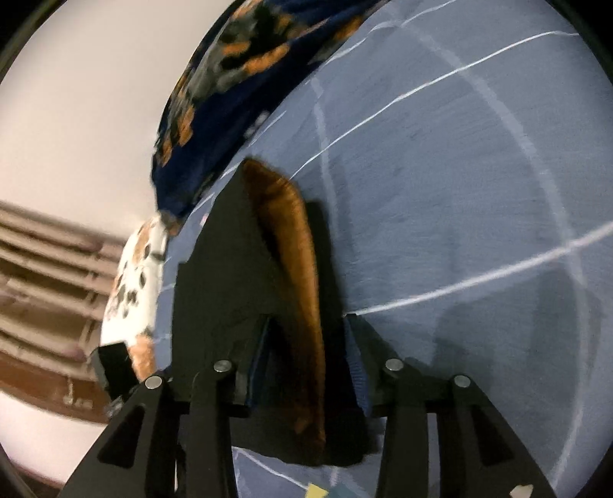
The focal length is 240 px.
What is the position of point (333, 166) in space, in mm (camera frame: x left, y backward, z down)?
(-19, -161, -66)

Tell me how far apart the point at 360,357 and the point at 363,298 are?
0.044 m

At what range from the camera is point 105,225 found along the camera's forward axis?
0.820m

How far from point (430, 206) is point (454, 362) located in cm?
7.3

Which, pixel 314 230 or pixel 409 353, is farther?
pixel 314 230

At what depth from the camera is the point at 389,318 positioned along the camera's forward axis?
10.7 cm

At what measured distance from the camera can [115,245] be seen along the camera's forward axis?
0.924 m

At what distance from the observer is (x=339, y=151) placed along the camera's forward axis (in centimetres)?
15.9

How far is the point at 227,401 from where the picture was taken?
0.063 m

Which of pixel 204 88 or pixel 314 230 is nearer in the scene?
pixel 314 230

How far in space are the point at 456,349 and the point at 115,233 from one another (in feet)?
4.276

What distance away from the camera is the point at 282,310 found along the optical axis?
0.113 m

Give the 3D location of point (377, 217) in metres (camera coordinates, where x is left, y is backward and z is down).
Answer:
(-0.039, -0.125, -0.023)

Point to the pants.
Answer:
(215,268)

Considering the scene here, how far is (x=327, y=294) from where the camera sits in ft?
0.460

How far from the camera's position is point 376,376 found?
7.2 cm

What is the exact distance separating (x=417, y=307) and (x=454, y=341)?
0.024 m

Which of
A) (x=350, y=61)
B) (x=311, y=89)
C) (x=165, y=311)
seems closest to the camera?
(x=350, y=61)
